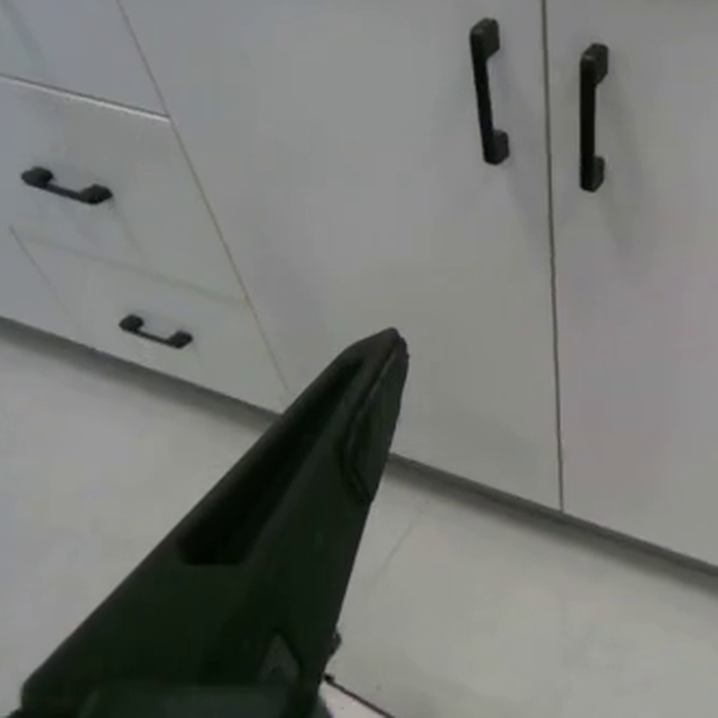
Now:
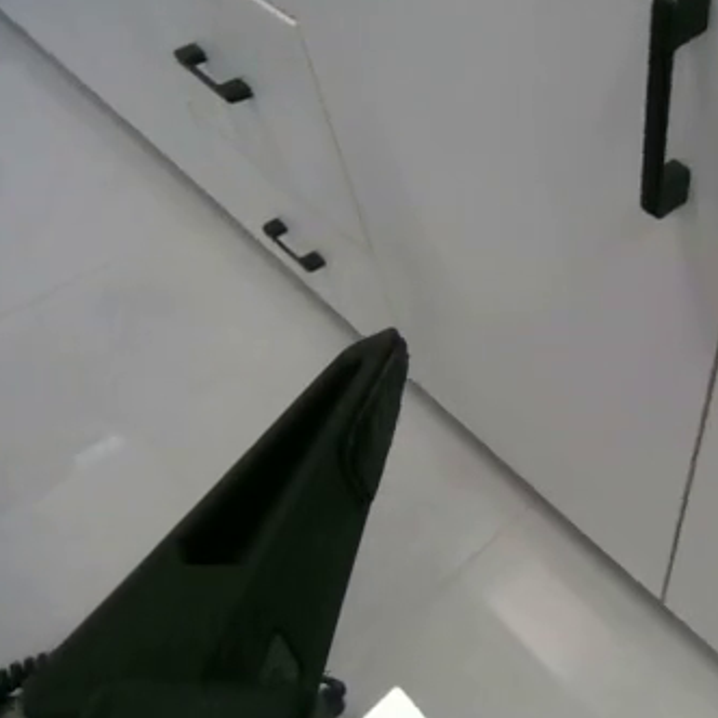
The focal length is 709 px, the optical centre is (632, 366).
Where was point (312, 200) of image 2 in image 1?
[177, 275]
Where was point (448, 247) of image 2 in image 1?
[330, 264]
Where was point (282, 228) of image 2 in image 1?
[139, 321]
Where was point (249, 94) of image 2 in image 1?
[109, 195]
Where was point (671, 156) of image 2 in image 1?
[496, 127]
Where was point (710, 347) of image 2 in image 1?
[546, 250]
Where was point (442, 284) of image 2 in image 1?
[325, 301]
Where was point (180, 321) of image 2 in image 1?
[31, 447]
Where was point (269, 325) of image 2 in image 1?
[130, 426]
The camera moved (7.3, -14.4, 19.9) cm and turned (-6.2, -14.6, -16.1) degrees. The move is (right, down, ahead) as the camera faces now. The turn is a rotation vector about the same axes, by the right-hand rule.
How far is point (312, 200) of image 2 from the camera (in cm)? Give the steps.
In image 1: (177, 275)
Lens distortion: small
Corrected for the turn = (177, 275) rotated by (6.2, 14.6, 16.1) degrees = (438, 122)
Disparity in x = 438 - 312 = 126 px
Pixels from centre = 438 - 632 = -194 px
Depth = (focal length * move right - pixels from centre * move ahead) / disparity = (709 * 7.3 - (-194) * 19.9) / 126 = (5175.7 - (-3860.6)) / 126 = 9036.3 / 126 = 71.7 cm
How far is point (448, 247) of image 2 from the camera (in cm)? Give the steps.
In image 1: (330, 264)
Lens distortion: small
Corrected for the turn = (330, 264) rotated by (6.2, 14.6, 16.1) degrees = (567, 141)
Disparity in x = 567 - 448 = 119 px
Pixels from centre = 567 - 632 = -65 px
Depth = (focal length * move right - pixels from centre * move ahead) / disparity = (709 * 7.3 - (-65) * 19.9) / 119 = (5175.7 - (-1293.5)) / 119 = 6469.2 / 119 = 54.4 cm
